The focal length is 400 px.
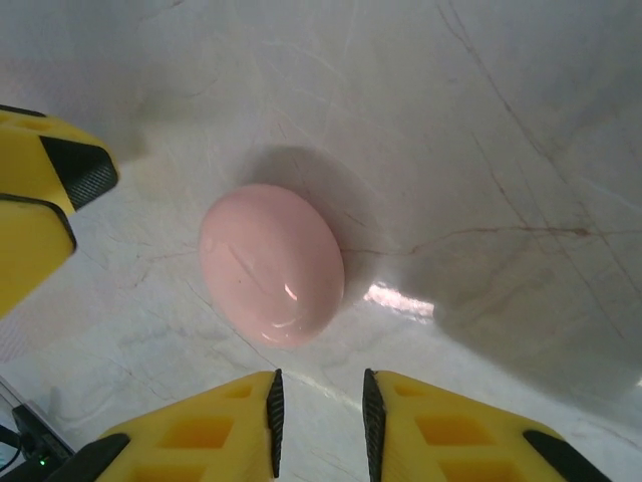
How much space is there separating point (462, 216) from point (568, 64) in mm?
35

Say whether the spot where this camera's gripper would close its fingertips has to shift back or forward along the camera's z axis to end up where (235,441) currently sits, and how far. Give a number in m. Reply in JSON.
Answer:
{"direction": "back", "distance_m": 0.032}

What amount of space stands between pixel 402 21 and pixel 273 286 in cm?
6.9

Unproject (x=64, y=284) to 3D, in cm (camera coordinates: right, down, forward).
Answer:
(-16.1, 2.7, 25.0)

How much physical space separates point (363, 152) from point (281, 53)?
0.116 feet

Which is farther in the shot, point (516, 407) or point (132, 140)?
point (132, 140)

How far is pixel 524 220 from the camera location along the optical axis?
83 mm

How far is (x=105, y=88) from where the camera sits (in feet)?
0.517

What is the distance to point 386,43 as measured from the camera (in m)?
0.089

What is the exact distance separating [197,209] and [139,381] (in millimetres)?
135

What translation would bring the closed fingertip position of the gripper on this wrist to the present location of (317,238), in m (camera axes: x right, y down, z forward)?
(-0.001, -0.036, 0.008)

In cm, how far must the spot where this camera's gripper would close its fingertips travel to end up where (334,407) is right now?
4.9

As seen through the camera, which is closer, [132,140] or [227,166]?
[227,166]

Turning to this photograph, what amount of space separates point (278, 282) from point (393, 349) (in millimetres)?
40

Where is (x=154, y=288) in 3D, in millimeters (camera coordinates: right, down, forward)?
(-75, 22, 183)

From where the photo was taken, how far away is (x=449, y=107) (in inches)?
3.35

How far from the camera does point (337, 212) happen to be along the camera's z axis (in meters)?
0.111

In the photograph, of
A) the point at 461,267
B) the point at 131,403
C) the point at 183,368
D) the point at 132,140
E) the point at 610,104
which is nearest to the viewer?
the point at 610,104

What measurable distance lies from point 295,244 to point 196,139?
0.208 ft

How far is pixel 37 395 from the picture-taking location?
0.380 meters

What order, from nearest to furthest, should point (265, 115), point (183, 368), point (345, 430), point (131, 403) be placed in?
point (265, 115) < point (345, 430) < point (183, 368) < point (131, 403)

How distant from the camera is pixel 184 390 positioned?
198mm

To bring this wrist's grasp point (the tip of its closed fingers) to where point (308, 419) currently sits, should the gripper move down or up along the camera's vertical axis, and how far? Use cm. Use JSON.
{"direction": "down", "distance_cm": 3.1}

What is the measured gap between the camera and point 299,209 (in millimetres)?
104

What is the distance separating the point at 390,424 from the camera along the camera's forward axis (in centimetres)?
6.5

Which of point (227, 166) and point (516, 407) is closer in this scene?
point (516, 407)

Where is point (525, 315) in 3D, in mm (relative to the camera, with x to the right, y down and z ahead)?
(48, 17, 89)
